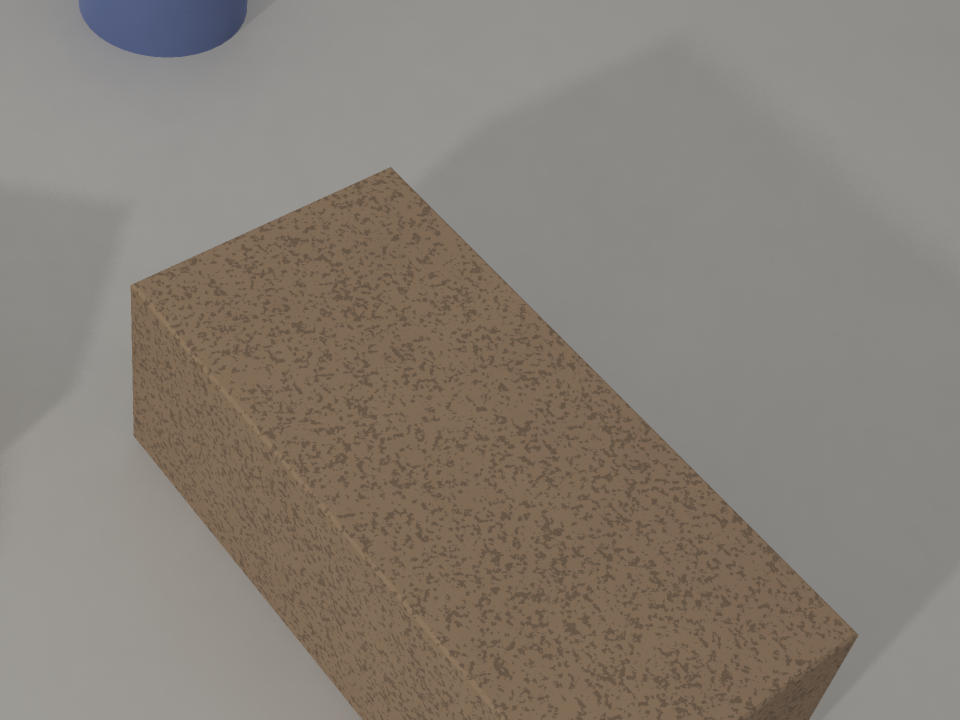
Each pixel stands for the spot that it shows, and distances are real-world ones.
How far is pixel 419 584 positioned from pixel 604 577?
45 mm

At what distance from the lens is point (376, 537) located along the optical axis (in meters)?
0.416

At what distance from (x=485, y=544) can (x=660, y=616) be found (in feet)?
0.147

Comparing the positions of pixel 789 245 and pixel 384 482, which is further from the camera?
pixel 789 245

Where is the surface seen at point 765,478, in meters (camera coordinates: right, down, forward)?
(0.086, 0.036, 0.529)

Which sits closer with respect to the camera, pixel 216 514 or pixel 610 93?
pixel 216 514

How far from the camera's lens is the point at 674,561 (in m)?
0.423

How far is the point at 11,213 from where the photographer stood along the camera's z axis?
1.823ft

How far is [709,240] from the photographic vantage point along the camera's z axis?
0.592 m

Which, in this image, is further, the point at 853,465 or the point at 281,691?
the point at 853,465

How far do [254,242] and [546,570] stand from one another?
0.125 meters

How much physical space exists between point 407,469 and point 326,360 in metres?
0.039

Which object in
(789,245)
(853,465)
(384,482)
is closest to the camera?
(384,482)

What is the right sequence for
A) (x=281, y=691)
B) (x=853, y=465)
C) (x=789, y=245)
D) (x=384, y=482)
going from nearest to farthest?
(x=384, y=482), (x=281, y=691), (x=853, y=465), (x=789, y=245)

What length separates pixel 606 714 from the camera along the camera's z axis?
39.4cm

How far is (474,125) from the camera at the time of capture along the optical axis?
61.2 cm

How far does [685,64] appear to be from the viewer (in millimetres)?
650

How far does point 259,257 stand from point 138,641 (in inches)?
4.22

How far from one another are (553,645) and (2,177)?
0.875 ft

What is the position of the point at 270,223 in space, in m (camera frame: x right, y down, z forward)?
(-0.057, -0.037, 0.476)

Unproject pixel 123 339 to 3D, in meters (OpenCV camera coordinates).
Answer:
(-0.108, -0.006, 0.529)

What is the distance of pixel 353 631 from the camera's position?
0.437 meters

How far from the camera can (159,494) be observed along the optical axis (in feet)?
1.625
